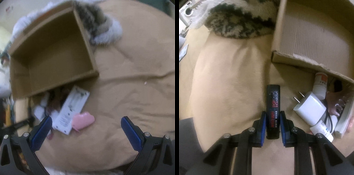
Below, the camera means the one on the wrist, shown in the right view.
1. How far is the black tube seen at [273, 102] away from the white plug charger seen at [310, 107]?
51 mm
2. Along the viewing direction, how far away is the spot at [241, 70]?
122 mm
3. What depth would a depth sensor at the camera report for the white plug charger seen at [310, 107]?
95 mm
4. depth check: the spot at [277, 101] beyond the spot at [243, 23]? Yes or no?
no
5. Can you see whether the spot at [257, 151] or the spot at [262, 26] is farther from the camera?
the spot at [262, 26]
6. Depth estimate for the black tube seen at [273, 102], please.
103 mm
7. Depth to the spot at [205, 118], please.
110 mm
